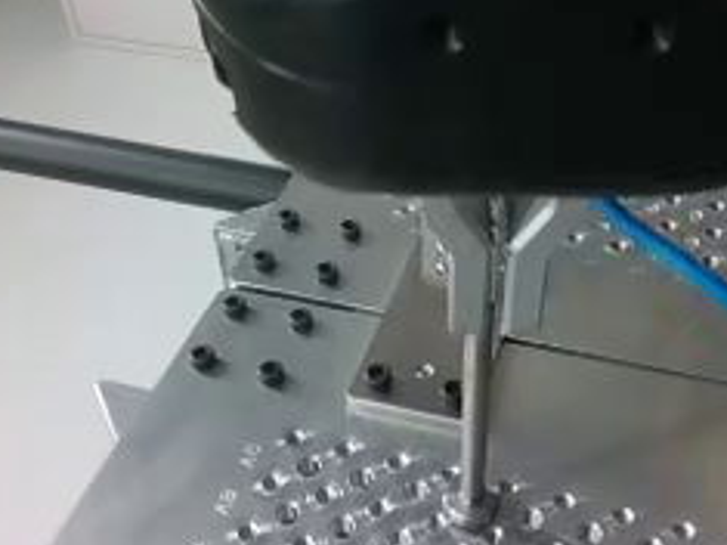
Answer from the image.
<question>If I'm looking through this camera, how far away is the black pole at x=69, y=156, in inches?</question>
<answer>21.5 inches</answer>
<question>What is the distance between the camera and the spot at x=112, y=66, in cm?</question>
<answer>194.7 centimetres</answer>
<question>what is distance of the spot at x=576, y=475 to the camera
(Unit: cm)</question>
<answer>33.1 centimetres</answer>
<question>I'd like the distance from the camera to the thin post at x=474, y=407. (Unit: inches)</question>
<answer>11.1 inches</answer>
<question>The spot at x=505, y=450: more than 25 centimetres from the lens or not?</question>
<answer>Yes</answer>
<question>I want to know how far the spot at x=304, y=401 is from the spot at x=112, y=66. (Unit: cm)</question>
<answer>172.0 centimetres</answer>
